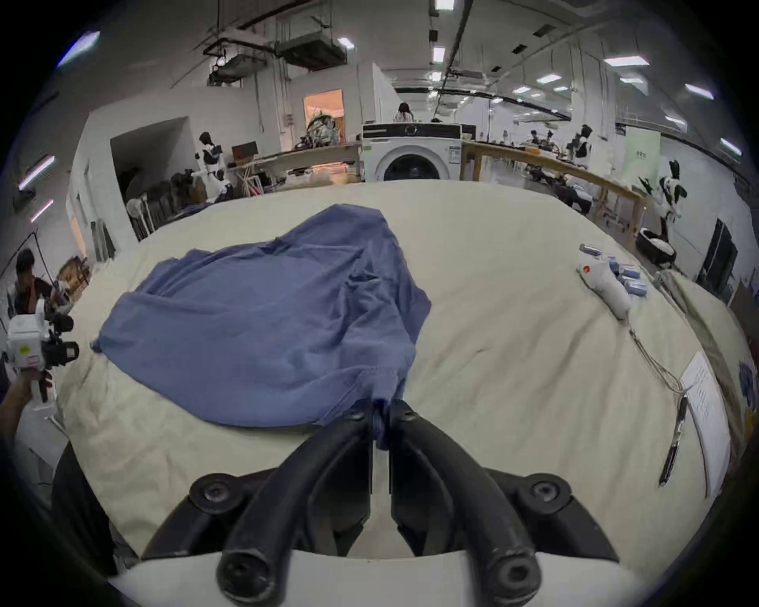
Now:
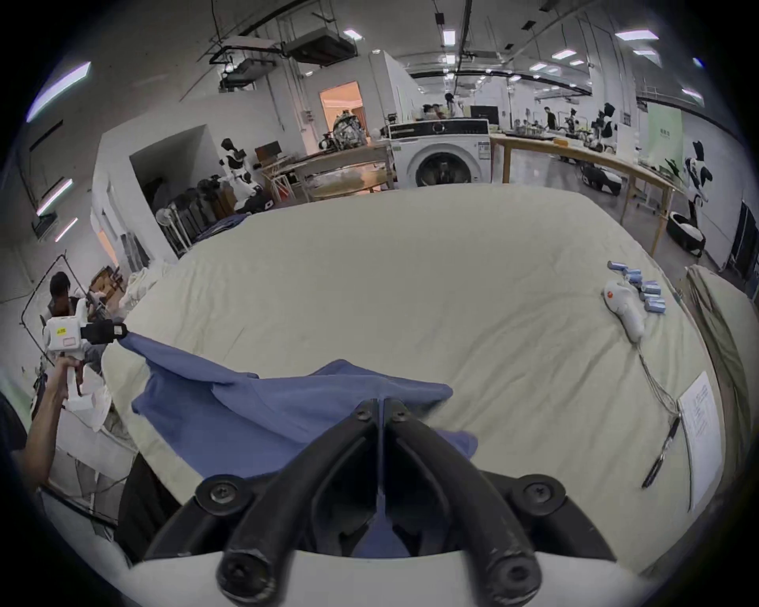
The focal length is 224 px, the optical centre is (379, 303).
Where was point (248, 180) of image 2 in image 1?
[221, 178]
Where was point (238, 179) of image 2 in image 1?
[211, 175]
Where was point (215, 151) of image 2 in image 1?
[192, 144]
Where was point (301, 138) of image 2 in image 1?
[279, 140]
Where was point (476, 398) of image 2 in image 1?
[429, 380]
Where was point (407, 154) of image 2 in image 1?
[377, 155]
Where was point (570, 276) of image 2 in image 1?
[543, 254]
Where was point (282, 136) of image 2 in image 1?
[260, 136]
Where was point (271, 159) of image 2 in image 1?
[246, 159]
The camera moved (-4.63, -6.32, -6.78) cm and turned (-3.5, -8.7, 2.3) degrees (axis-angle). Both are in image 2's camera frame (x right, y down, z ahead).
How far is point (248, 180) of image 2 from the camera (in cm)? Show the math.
Same point in image 1: (221, 178)
Lens distortion: too large to triangulate
Depth by eye ~ 306.5 cm
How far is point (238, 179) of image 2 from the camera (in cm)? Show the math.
Same point in image 1: (211, 175)
Lens distortion: too large to triangulate
Depth by eye ~ 295.7 cm
